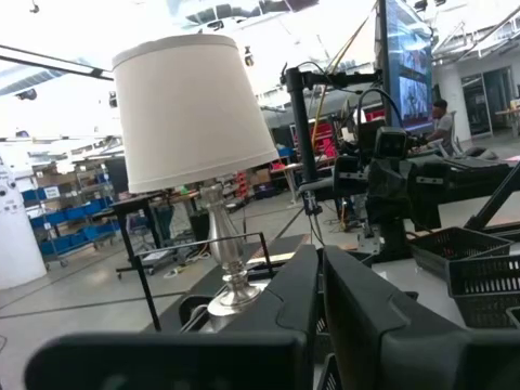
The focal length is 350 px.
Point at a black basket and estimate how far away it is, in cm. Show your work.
Pixel: (452, 244)
Opposite edges: (417, 263), (494, 237)
Apparent span = sqrt((494 - 417)^2 + (263 - 237)^2) = 81 px
Real span ≈ 11.8 cm
Depth = focal length * real span / apparent span = 350 * 11.8 / 81 = 51.0 cm
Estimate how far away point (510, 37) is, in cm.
390.8
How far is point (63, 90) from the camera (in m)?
4.55
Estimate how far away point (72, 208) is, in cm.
465.7
